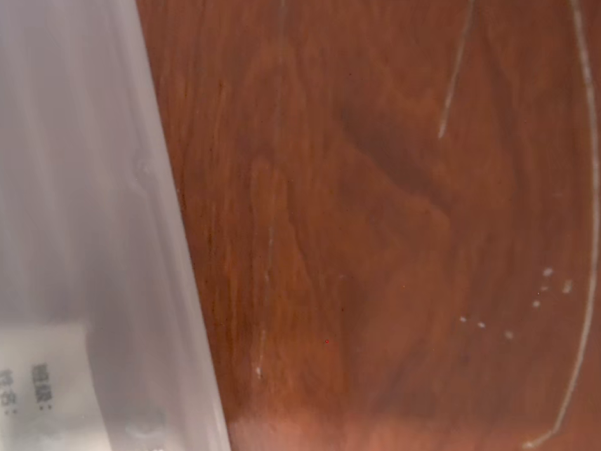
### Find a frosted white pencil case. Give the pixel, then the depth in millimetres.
(26, 202), 96 mm

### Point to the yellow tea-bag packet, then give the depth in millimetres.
Not in frame

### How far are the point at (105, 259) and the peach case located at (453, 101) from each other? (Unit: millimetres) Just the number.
Peach case not visible

